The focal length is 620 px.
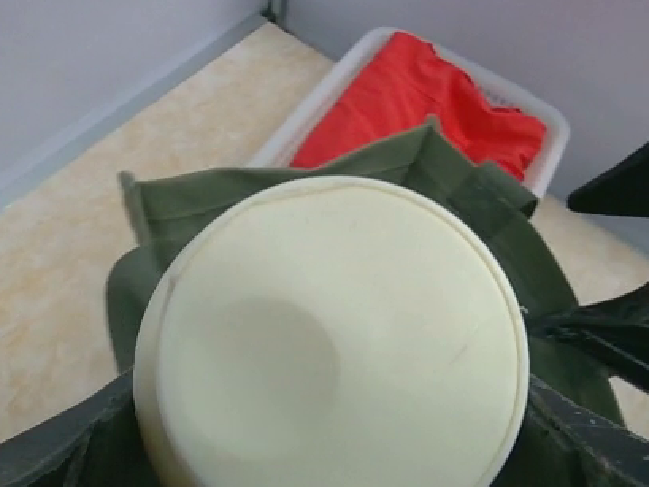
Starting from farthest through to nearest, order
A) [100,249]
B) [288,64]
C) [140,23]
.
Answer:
1. [288,64]
2. [140,23]
3. [100,249]

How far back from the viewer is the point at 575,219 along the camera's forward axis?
0.786 meters

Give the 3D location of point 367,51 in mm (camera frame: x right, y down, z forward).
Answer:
(49, -220, 729)

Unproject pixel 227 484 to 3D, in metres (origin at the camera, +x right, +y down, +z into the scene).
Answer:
(-0.014, 0.036, 0.090)

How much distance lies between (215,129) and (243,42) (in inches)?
6.63

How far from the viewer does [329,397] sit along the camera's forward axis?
95 mm

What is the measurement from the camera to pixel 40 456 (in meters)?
0.084

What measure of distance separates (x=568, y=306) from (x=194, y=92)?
583 mm

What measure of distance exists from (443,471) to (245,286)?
4.3 cm

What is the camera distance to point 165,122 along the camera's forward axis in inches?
29.87

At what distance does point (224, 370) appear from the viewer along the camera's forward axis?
3.76 inches

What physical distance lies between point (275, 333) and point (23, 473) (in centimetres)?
4.0

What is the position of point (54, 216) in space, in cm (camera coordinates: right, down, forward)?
(-28.6, -2.8, 66.0)

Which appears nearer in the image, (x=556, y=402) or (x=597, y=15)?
(x=556, y=402)

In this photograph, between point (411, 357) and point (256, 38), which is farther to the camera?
point (256, 38)

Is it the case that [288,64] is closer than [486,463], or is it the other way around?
[486,463]

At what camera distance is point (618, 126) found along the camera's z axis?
756mm

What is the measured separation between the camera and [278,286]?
0.101 meters

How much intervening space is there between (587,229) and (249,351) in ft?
2.515

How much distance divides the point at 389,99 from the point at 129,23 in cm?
30.8

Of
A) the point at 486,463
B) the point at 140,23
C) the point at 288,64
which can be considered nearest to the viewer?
the point at 486,463

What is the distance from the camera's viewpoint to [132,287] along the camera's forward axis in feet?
1.008

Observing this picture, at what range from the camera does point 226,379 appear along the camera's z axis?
9.5cm
